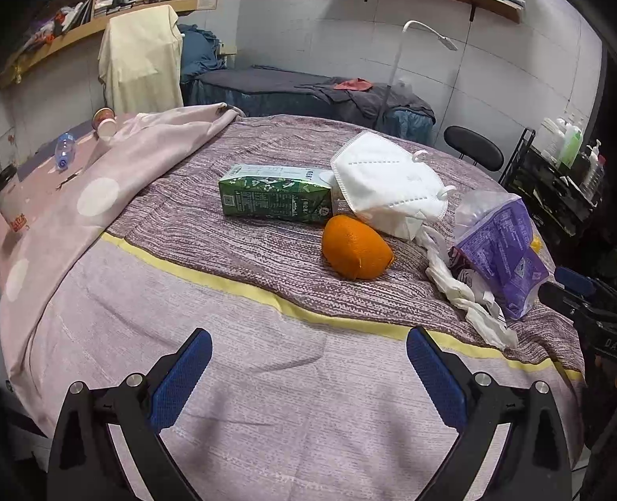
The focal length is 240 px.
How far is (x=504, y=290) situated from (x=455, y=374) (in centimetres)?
19.8

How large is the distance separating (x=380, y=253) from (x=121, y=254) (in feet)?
0.870

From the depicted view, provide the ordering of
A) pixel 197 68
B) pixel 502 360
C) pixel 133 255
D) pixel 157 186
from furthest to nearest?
pixel 197 68, pixel 157 186, pixel 133 255, pixel 502 360

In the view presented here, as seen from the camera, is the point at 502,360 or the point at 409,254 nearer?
the point at 502,360

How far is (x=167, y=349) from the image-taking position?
146 millimetres

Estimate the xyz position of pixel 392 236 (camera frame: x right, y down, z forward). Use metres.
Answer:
(0.087, -0.015, 0.243)

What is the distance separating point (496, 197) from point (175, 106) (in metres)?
1.462

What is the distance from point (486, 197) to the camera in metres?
0.202

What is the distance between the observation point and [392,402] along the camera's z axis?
12.6 cm

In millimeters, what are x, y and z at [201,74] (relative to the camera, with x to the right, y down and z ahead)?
(-834, -1392, 1401)

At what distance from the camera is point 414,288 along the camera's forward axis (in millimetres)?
197

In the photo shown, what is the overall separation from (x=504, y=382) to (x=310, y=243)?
0.216 metres

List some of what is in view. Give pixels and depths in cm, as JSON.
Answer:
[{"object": "striped purple bedspread", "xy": [269, 391], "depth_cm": 13.3}]

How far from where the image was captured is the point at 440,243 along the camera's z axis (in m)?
0.251

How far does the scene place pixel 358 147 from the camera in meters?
0.231

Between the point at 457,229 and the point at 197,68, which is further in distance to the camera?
the point at 197,68

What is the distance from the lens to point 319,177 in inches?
9.25

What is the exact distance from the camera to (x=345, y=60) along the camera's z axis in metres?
1.277
